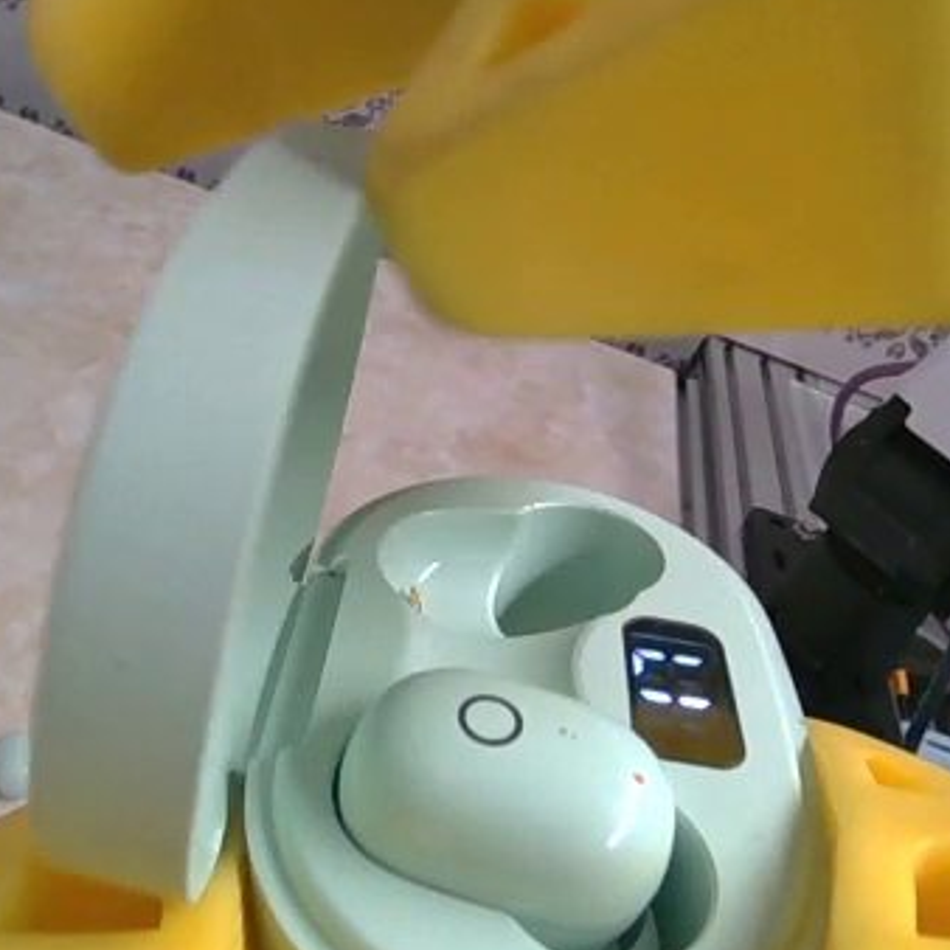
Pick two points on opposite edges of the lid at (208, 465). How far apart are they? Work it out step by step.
Actual size ≈ 5.0 cm
Edges: (91, 876), (306, 124)
Apparent size = √((306 − 91)² + (876 − 124)²) = 782 px
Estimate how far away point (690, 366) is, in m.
0.82
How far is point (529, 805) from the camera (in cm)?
6.5
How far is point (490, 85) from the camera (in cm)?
6.2
